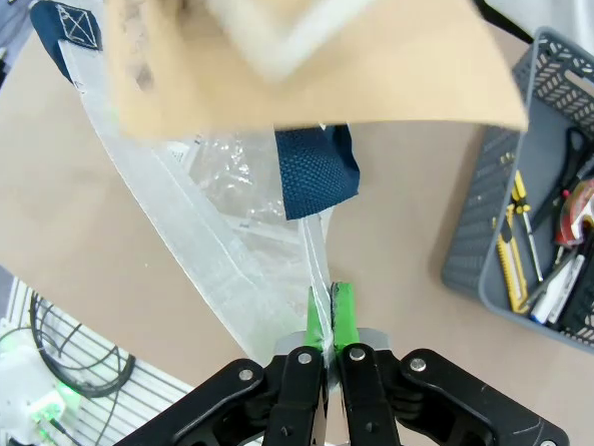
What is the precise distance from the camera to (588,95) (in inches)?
12.00

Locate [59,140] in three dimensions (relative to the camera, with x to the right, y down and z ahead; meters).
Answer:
(-0.339, -0.118, 0.432)

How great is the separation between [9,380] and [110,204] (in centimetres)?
40.9

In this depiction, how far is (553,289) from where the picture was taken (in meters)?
0.364

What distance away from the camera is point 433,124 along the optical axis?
1.312 feet

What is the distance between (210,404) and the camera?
0.281 ft

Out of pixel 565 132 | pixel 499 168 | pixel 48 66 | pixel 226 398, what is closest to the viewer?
pixel 226 398

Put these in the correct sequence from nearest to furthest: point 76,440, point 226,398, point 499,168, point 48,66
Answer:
point 226,398
point 499,168
point 48,66
point 76,440

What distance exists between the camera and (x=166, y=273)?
0.412 m

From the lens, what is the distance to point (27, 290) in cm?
58.3

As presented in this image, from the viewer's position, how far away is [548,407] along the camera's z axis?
367 mm

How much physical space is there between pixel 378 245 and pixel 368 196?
0.055 m

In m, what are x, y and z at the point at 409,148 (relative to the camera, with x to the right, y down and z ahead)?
(0.130, -0.086, 0.401)

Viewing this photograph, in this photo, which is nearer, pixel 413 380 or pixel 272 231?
pixel 413 380

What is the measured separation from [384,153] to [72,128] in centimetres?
42.1

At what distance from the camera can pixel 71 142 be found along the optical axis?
431mm

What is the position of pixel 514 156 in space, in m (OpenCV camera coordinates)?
(0.190, -0.058, 0.274)

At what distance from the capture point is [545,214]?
0.375m

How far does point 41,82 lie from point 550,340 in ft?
2.720

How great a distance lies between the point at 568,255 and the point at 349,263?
0.281m

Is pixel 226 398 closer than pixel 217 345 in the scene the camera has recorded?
Yes

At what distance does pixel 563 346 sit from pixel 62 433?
0.845 m

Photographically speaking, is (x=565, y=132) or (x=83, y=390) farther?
(x=83, y=390)
